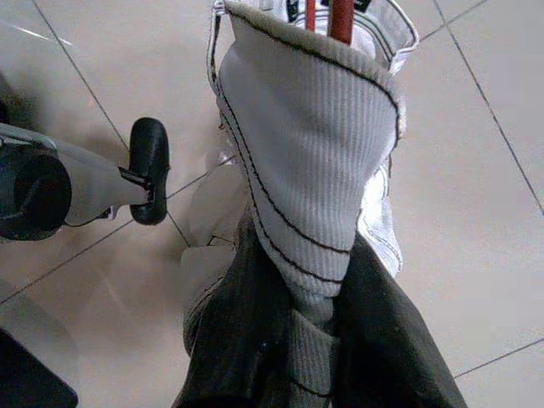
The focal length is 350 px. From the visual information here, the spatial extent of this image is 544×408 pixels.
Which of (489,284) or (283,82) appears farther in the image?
(489,284)

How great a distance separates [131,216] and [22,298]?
29.3 centimetres

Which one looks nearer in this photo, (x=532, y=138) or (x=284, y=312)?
(x=284, y=312)

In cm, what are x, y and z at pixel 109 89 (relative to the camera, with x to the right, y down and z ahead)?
(-29.8, -20.3, 61.2)

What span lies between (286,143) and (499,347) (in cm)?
79.6

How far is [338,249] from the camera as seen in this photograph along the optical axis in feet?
0.198

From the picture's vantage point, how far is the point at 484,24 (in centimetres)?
56.1

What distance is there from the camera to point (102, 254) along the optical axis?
2.182ft

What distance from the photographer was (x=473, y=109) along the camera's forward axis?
58.7cm

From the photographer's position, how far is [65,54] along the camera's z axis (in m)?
0.606

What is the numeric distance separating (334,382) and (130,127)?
2.128ft

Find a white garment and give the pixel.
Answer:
(310, 144)

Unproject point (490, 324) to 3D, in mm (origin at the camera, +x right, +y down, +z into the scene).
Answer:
(412, 233, 655)

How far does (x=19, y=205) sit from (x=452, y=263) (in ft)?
2.166

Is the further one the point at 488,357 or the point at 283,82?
the point at 488,357

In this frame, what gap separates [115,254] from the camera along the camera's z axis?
664 mm

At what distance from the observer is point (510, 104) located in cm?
58.3

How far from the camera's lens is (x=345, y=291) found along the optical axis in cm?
6.3
